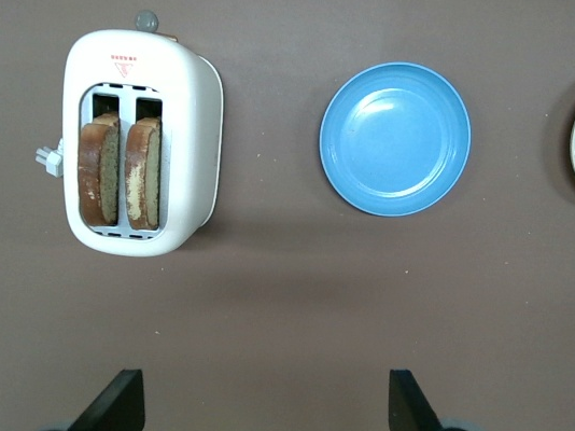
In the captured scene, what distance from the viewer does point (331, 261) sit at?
0.598m

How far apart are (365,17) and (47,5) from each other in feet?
1.319

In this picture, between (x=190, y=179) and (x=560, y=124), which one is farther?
(x=560, y=124)

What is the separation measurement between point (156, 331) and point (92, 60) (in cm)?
39.2

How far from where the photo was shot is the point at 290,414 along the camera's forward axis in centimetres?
65.0

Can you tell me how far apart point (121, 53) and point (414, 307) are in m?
0.500

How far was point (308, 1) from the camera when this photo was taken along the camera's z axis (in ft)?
1.733

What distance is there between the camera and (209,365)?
24.87 inches

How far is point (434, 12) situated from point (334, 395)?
0.565 meters

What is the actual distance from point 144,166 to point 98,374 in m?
0.425

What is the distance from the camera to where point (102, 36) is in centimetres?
38.7

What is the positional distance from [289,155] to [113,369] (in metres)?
0.418

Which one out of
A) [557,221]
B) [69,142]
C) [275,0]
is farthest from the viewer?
[557,221]

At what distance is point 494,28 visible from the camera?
0.535 m

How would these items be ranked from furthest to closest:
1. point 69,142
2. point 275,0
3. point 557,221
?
point 557,221, point 275,0, point 69,142

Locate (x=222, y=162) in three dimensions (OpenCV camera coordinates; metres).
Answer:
(-0.088, -0.072, 0.569)

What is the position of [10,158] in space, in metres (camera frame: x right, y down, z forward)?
(-0.376, -0.077, 0.568)

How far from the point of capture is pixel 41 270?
0.601 metres

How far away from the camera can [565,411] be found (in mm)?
650

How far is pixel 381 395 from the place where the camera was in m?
0.643

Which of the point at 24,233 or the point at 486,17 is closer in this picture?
the point at 486,17

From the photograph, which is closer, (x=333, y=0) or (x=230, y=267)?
(x=333, y=0)

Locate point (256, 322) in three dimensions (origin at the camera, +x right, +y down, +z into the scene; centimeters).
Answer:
(-4.5, 15.9, 61.7)
